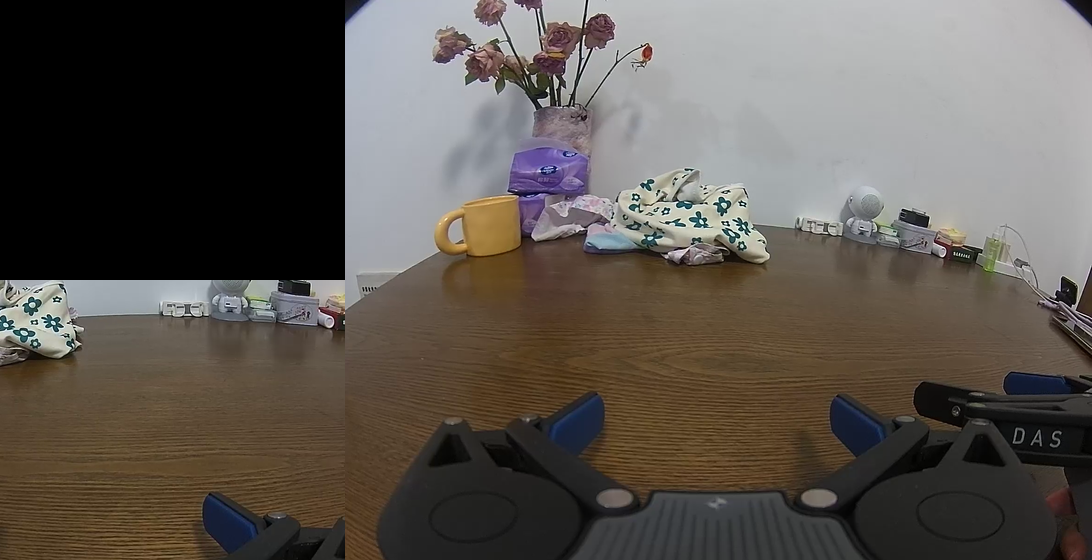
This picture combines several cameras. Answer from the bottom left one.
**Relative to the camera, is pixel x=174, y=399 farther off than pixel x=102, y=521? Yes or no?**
yes

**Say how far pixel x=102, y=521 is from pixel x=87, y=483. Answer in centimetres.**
3.6 cm

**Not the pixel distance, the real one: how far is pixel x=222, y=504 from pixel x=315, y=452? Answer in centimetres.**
15.6 cm

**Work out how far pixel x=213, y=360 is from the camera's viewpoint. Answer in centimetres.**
44.3 cm

